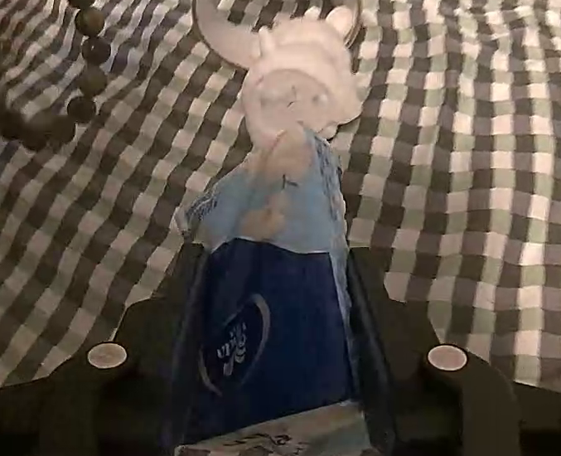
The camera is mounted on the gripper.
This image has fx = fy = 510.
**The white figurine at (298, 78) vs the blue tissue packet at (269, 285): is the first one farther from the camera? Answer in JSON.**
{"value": true}

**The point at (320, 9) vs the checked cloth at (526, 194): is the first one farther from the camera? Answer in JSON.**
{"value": true}

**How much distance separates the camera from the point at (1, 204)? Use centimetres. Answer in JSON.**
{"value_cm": 22.2}

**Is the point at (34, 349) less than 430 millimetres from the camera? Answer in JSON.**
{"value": true}

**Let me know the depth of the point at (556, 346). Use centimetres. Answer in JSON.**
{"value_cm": 16.6}

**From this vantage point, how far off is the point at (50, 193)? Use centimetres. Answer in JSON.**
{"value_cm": 22.5}

